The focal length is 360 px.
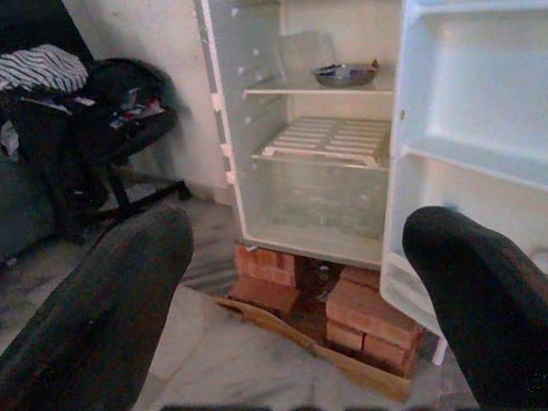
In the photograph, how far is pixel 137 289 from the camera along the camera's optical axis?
7.2cm

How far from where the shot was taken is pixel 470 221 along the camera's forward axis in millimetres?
85

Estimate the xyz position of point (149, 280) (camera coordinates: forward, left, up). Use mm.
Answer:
(77, 27, -16)

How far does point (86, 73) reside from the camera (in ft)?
4.052

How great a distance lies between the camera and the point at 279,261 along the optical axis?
3.396 ft

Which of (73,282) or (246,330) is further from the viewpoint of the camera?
(246,330)

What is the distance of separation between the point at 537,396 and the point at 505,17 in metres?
0.510

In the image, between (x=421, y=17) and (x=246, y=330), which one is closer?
(x=421, y=17)

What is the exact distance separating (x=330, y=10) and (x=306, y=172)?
0.421m

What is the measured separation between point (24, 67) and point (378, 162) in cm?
112.4

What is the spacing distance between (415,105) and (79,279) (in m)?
0.558

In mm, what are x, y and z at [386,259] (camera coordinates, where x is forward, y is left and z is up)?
(689, -217, -104)

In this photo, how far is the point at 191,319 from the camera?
109.2 cm

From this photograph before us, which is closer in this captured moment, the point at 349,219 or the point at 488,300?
the point at 488,300

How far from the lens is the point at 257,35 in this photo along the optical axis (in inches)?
34.84

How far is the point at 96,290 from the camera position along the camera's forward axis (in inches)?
2.51

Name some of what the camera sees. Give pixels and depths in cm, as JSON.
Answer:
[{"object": "flat board", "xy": [294, 332], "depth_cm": 95.7}, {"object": "metal bowl", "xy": [345, 76], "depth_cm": 78.3}]

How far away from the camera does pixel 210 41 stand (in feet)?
2.450
